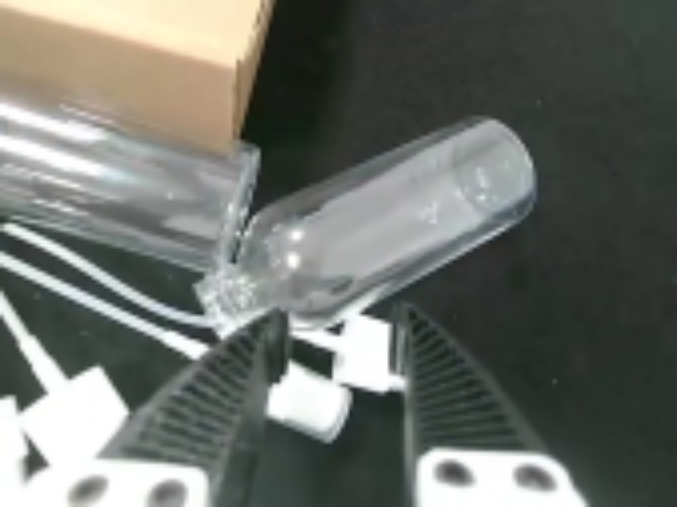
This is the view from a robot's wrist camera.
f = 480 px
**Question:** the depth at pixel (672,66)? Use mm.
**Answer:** 227 mm.

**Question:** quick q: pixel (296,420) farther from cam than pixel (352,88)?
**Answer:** No.

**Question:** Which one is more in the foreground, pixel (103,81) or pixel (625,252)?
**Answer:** Pixel (103,81).

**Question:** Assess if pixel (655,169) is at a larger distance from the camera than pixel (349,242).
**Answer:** Yes.

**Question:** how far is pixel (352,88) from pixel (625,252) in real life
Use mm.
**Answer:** 129 mm.

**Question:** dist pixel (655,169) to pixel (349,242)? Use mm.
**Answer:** 155 mm.

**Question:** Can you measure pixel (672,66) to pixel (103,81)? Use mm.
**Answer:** 248 mm.

